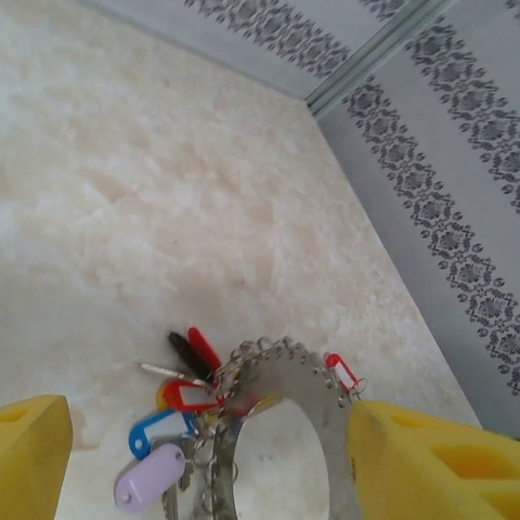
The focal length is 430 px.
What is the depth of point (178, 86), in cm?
51.1
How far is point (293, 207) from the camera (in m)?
0.546
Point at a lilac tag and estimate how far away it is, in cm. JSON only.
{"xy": [142, 486], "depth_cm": 24.3}
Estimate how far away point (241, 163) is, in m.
0.517
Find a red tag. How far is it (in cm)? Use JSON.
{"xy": [183, 395], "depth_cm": 28.9}
